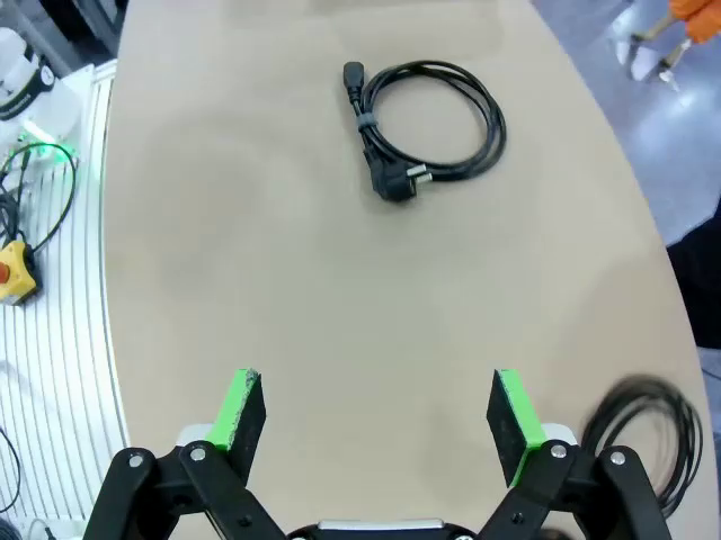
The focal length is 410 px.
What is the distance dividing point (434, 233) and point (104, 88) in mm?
699

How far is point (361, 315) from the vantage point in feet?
1.167

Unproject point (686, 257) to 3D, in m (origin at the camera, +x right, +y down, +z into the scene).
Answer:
(0.538, -0.039, 0.523)

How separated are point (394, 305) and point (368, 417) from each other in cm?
10.1

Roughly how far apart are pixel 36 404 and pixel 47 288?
0.187m

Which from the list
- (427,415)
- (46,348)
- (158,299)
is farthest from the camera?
(46,348)

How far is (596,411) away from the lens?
330 millimetres

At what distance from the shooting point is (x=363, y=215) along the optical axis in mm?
379

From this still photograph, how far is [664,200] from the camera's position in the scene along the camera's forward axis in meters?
1.369

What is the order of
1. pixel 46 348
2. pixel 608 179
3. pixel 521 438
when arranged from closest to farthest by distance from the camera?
1. pixel 521 438
2. pixel 608 179
3. pixel 46 348

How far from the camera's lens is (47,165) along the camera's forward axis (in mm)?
562

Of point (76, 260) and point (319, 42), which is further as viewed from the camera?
point (76, 260)

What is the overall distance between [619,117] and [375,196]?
1.708 metres

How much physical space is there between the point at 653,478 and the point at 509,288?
0.866 feet

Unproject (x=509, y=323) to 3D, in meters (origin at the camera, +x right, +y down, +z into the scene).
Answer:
(0.134, 0.039, 0.353)

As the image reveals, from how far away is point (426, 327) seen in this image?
13.88 inches

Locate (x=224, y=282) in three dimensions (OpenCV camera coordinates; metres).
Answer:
(-0.127, 0.002, 0.364)

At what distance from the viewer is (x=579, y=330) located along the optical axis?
35.0 cm

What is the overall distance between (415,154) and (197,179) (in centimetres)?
22.5

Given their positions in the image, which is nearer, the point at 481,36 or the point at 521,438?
the point at 521,438

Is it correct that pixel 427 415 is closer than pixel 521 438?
No

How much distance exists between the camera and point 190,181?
0.391 m

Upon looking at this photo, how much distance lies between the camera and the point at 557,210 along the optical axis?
380 mm
